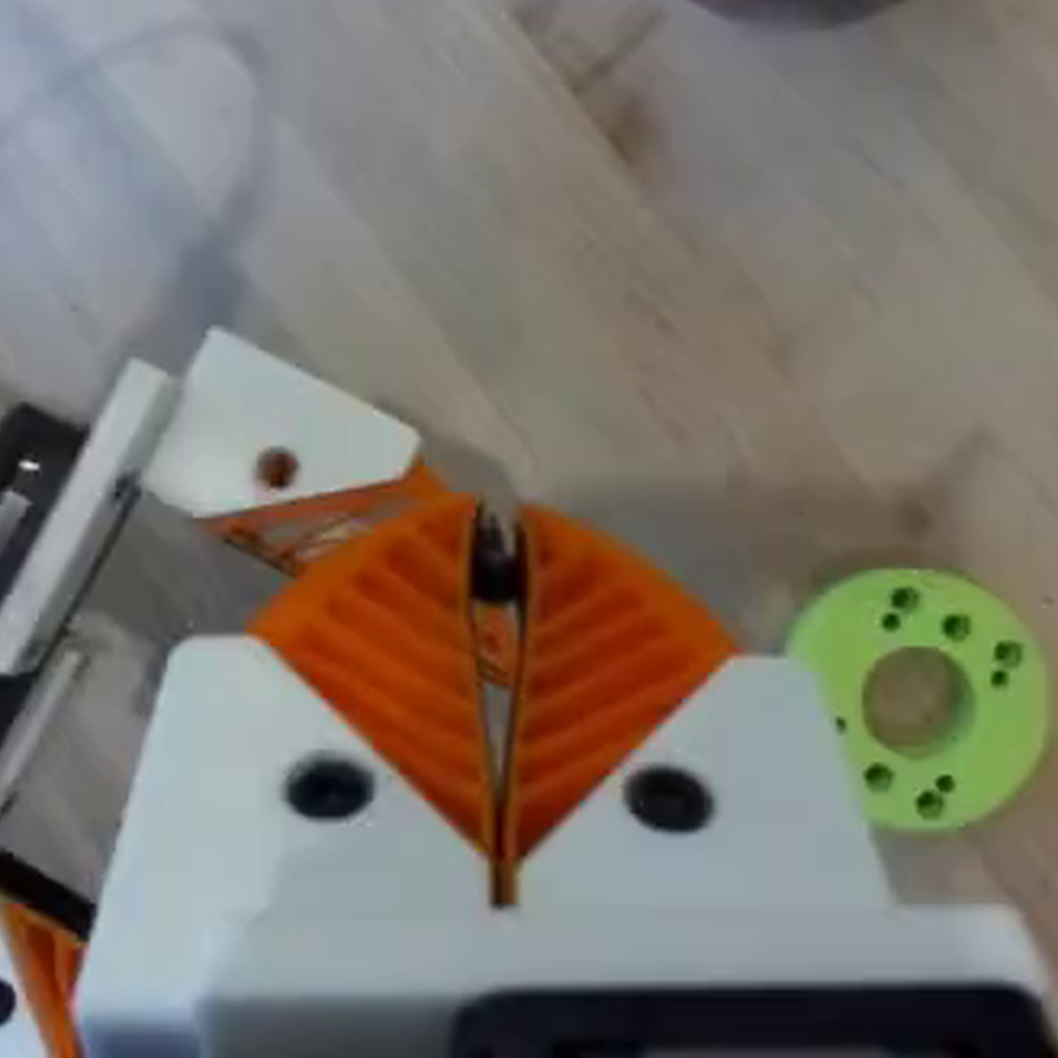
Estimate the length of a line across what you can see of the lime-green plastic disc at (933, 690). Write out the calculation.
Actual size ~ 9.0 cm
Endpoints: (876, 570), (991, 810)
Apparent size = sqrt((991 - 876)**2 + (810 - 570)**2) = 266 px
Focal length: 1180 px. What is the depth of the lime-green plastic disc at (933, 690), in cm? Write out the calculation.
Distance from the camera = focal length * actual size / apparent size = 1180 * 9.0 / 266 = 39.9 cm
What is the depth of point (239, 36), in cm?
44.2
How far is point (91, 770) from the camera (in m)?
0.442
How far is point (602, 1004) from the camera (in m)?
0.088
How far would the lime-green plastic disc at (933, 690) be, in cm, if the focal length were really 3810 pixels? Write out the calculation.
Distance from the camera = focal length * actual size / apparent size = 3810 * 9.0 / 266 = 128.9 cm
